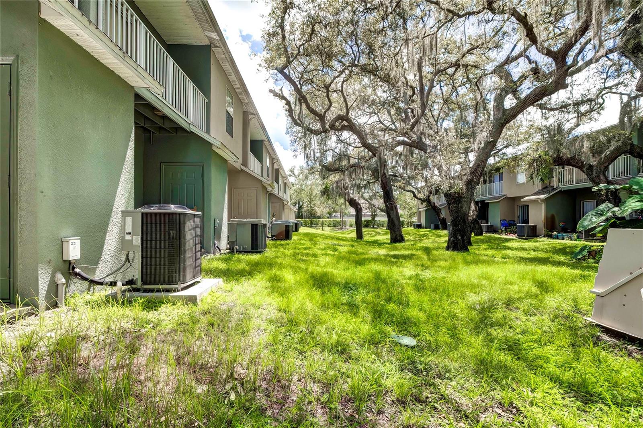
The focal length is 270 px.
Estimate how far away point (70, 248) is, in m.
3.40
